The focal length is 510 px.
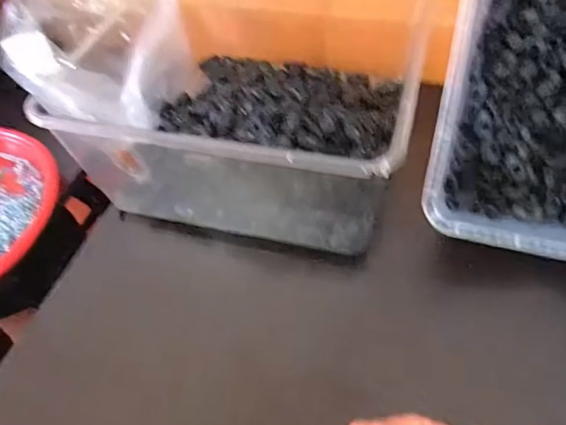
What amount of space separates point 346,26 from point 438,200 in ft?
0.949

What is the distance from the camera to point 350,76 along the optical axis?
0.610 meters

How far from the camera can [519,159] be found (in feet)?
1.380

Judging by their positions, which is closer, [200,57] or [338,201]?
[338,201]

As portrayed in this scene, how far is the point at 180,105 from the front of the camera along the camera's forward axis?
0.588 m

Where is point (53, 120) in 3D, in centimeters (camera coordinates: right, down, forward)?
(-18.9, -7.6, 42.4)

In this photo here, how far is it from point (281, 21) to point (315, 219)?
0.289 meters

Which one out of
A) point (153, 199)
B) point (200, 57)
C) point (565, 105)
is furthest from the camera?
point (200, 57)

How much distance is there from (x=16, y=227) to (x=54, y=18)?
314 millimetres

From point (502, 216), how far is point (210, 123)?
0.288 metres

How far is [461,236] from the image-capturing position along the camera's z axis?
15.80 inches

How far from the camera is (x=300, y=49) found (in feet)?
2.085

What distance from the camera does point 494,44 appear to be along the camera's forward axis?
42.7 cm

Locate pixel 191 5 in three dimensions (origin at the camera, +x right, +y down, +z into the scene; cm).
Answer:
(-11.3, -25.4, 62.9)

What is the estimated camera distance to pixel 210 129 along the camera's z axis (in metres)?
0.513

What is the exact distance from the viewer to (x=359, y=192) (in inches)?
17.85

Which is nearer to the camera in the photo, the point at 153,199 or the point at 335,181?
the point at 335,181

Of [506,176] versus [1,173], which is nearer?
[506,176]

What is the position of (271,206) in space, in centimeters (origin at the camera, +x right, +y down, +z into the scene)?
(-1.0, -0.6, 45.5)

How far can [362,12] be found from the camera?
0.582 m

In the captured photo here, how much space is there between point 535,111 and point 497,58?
5.4 centimetres

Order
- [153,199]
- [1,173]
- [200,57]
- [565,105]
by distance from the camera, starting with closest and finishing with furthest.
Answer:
[565,105]
[153,199]
[1,173]
[200,57]

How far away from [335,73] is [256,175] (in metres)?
0.228
